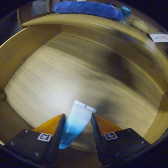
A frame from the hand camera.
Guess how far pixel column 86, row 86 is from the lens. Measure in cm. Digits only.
15.8
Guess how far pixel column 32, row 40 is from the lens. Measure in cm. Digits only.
13.2
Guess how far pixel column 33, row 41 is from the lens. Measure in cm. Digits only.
14.0
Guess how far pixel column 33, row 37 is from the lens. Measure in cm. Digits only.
12.9
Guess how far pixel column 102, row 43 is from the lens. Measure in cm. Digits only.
17.9
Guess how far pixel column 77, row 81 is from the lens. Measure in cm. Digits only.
15.9
